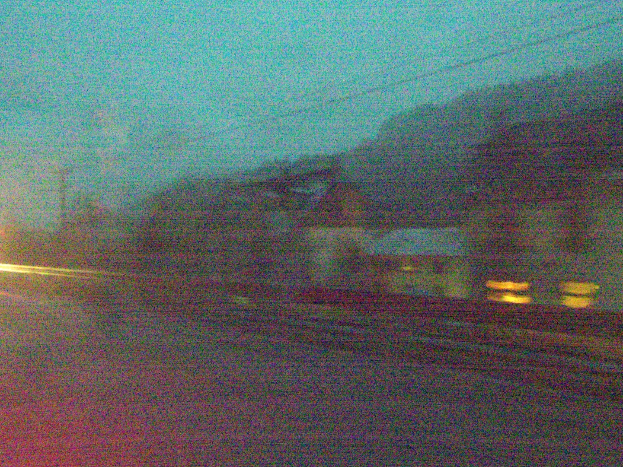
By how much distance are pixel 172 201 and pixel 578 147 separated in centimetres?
2694

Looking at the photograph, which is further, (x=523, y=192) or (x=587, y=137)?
(x=523, y=192)

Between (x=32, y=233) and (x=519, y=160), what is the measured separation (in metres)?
65.3

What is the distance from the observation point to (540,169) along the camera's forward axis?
21.6 m

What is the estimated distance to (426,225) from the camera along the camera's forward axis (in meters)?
18.7

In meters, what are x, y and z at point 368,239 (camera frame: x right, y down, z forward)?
(2.73, 0.28, 20.66)

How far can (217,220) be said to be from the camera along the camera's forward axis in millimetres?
40822

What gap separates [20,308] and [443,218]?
14908 millimetres

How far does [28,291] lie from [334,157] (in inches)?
980

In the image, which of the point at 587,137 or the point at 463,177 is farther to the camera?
the point at 463,177

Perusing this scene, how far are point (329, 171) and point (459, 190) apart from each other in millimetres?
14646

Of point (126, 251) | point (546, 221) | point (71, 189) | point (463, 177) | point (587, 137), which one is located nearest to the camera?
point (587, 137)

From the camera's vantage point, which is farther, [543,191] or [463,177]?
[463,177]

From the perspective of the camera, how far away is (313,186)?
3579 centimetres

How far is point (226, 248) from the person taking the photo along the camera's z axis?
3497cm

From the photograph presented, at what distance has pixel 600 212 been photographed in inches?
764

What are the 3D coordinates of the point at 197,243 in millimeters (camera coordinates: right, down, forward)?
(-9392, 805, 35614)

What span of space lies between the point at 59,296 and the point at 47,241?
49.2m

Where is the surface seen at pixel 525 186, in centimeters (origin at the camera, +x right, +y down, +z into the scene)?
(1055, -225, 2126)

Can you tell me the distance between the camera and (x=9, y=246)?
7348 centimetres

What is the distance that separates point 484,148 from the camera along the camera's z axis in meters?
25.5

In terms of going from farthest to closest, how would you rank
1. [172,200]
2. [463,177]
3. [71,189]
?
[172,200] → [71,189] → [463,177]

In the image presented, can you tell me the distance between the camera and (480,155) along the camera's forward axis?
986 inches
